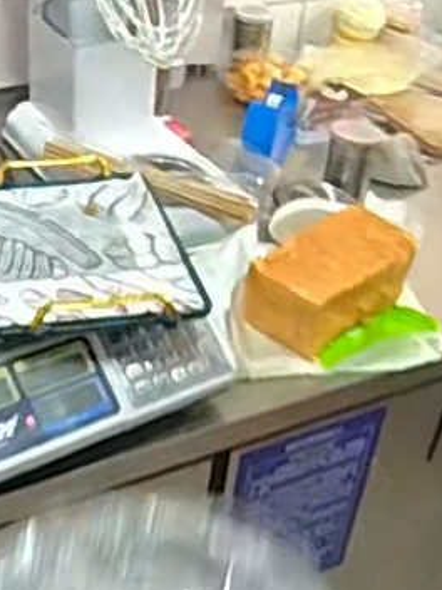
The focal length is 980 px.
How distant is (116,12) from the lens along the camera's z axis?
117.2cm

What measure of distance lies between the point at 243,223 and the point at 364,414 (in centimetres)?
27.6

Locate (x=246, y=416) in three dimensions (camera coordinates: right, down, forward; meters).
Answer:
(0.027, 0.132, 1.052)

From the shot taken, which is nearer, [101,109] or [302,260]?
[302,260]

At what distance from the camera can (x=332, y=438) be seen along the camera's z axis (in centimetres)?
114.9

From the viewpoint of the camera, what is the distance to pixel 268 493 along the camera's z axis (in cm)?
113.3

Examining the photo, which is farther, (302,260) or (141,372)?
(302,260)

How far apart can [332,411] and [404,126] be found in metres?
0.620

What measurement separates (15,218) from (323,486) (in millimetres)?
491

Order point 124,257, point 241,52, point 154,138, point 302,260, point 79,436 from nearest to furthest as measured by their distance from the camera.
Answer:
point 79,436 < point 124,257 < point 302,260 < point 154,138 < point 241,52

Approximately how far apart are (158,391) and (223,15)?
919mm

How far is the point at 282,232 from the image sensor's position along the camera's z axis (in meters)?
1.181

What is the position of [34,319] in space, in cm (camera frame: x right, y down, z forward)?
(-17.1, 2.2, 88.1)

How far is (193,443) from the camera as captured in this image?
102.9cm

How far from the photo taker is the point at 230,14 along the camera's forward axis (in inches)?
66.66

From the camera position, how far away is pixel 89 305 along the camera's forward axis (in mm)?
912

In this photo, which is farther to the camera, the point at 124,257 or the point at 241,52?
the point at 241,52

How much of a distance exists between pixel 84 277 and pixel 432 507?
87.2 cm

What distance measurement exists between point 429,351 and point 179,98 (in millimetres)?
731

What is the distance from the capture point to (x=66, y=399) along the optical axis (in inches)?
35.89

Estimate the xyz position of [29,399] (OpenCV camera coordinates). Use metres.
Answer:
(-0.178, 0.097, 0.893)

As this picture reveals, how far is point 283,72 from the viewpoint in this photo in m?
1.625

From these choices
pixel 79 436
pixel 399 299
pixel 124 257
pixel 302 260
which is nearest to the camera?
pixel 79 436
